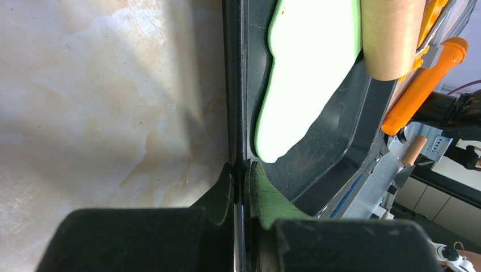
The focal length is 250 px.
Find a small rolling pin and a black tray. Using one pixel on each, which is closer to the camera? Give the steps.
Small rolling pin: pixel (418, 144), depth ≈ 76.2 cm
Black tray: pixel (316, 173), depth ≈ 28.1 cm
Comparison: 28.1 < 76.2
Answer: black tray
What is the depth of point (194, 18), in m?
0.100
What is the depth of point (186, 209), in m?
0.036
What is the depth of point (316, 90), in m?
0.190
